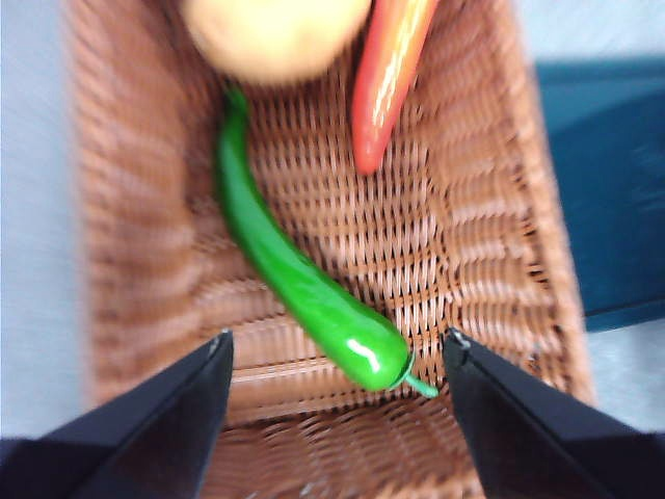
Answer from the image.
> Depth estimate for the spot at pixel (87, 465), please. Answer in inches.
2.6
> How far is the glossy green pepper seen at (301, 281) from me, looking through this camera (inches)?
8.5
> In this image, which is closer: the spot at pixel (594, 251) or the spot at pixel (428, 427)?
spot at pixel (428, 427)
> Give me the range from the camera to the spot at pixel (2, 337). Answer in inches.
9.2
> How far is the glossy green pepper seen at (301, 281) from the spot at pixel (386, 417) (inches)?
3.1
